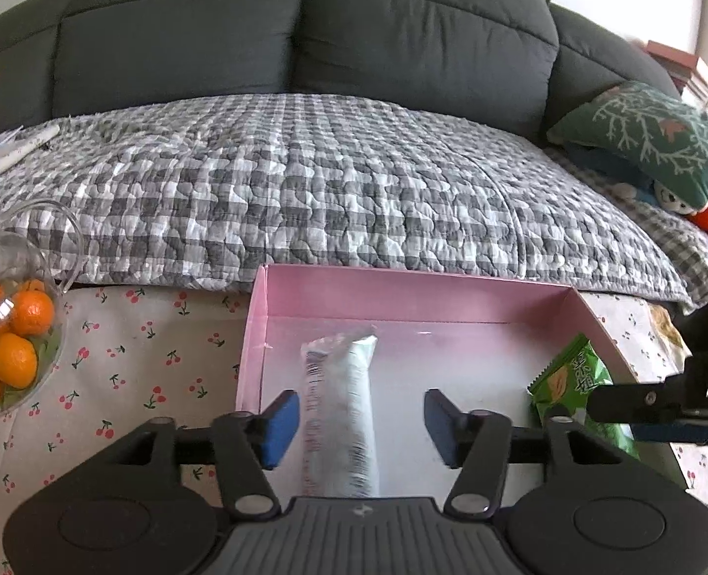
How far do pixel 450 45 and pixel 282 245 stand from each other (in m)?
0.611

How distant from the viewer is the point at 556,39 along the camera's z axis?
63.7cm

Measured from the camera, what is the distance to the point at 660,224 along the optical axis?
45.1 cm

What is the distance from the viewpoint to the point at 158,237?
24.3cm

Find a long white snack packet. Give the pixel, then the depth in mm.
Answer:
(345, 411), 169 mm

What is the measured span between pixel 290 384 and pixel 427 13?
74.0 cm

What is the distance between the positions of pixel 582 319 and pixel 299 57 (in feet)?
2.205

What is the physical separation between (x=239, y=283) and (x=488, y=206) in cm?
21.9

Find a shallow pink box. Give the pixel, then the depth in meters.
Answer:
[414, 285], 0.248 meters

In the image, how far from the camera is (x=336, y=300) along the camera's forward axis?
9.75 inches

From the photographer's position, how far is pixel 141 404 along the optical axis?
18.8cm

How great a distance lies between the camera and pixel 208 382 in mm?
210

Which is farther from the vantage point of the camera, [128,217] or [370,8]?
[370,8]

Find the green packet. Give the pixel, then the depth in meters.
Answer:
(569, 386), 0.191 meters

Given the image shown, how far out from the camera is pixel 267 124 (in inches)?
16.25

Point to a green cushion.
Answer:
(660,140)

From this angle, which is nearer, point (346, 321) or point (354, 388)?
point (354, 388)

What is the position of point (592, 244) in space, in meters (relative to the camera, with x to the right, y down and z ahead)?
(0.250, -0.049, 0.326)

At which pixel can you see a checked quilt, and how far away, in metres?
[315,184], 0.285 metres

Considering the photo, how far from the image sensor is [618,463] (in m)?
0.060

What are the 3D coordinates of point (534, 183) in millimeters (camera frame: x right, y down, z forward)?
(218, -130, 396)

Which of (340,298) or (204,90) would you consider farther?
(204,90)
